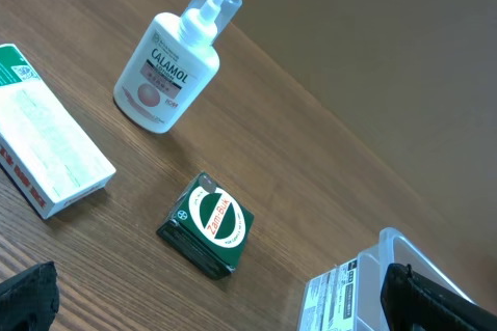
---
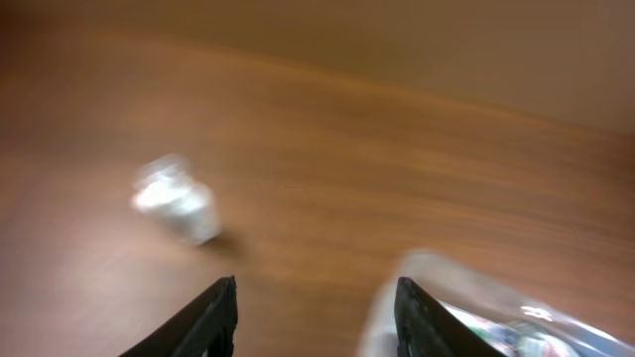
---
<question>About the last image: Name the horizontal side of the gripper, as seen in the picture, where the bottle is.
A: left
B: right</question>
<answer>A</answer>
